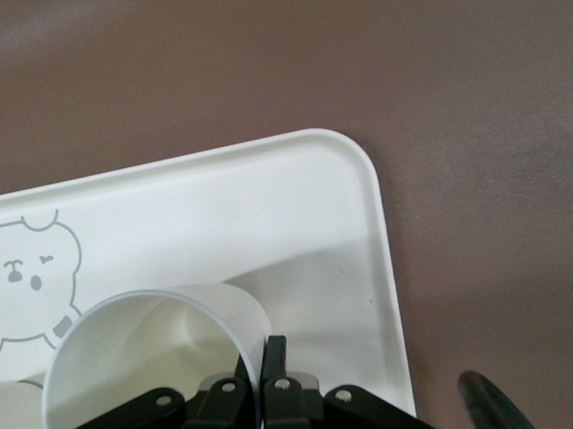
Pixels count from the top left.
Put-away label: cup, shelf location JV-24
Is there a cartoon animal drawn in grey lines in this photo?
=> Yes, a cartoon animal is drawn in grey lines.
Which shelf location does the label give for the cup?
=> The label gives shelf location JV-24.
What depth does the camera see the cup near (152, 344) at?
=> The cup near (152, 344) sits 19.0 centimetres from the camera.
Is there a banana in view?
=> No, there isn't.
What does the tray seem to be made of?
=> The tray seems to be made of plastic.
